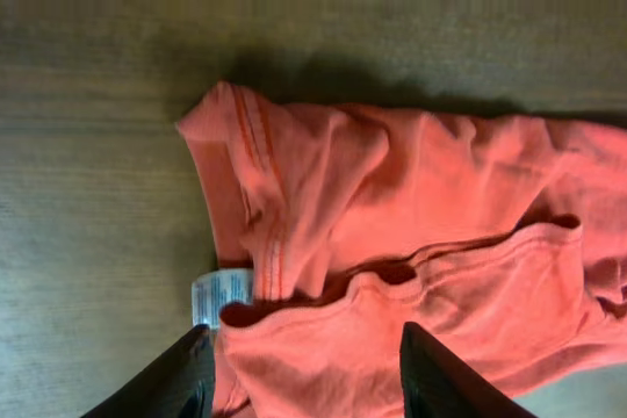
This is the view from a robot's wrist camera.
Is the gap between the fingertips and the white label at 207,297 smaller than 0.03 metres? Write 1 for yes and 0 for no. 0
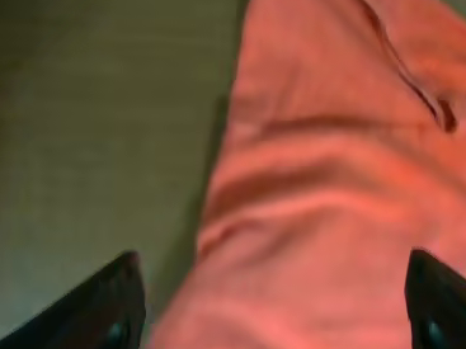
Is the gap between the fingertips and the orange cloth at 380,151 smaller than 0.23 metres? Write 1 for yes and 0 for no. 1
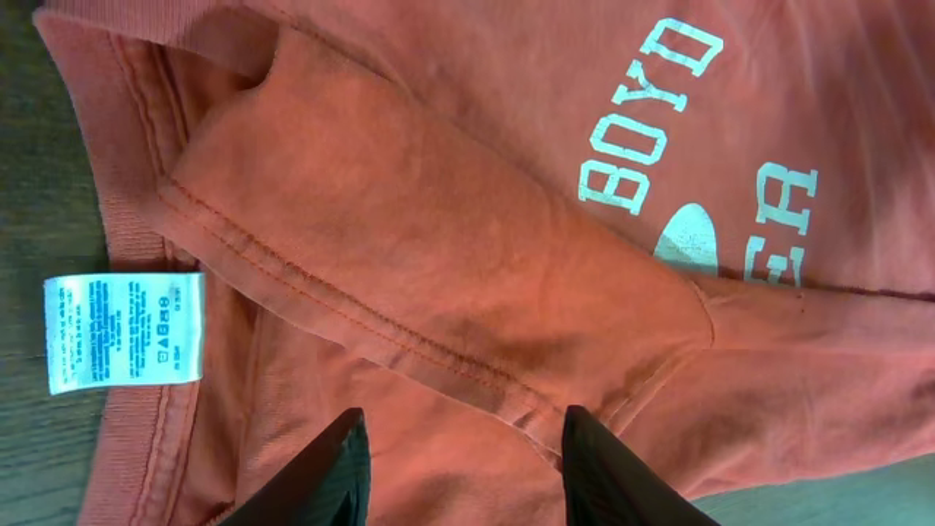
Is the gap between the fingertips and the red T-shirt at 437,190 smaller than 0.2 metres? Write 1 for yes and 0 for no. 1
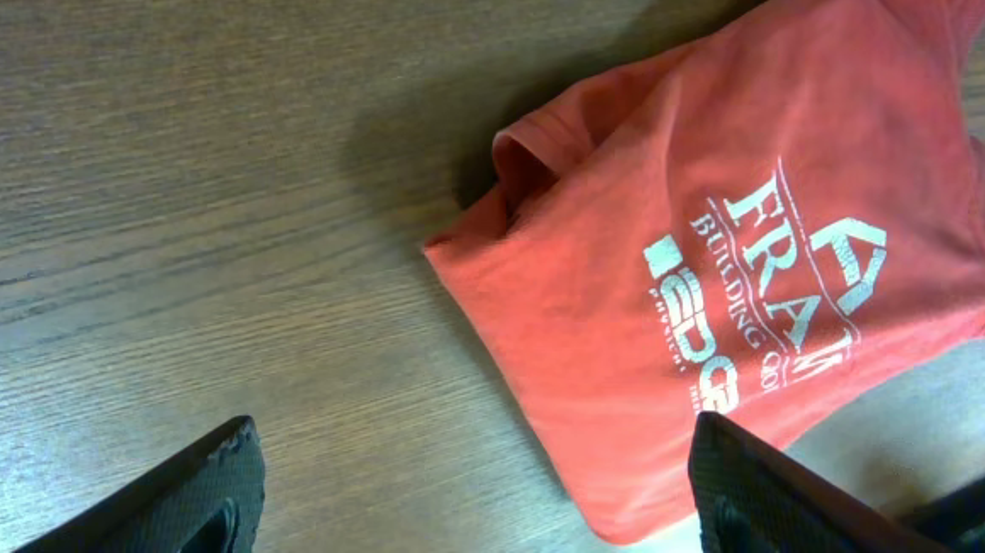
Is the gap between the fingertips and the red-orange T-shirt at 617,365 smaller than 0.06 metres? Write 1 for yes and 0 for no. 0
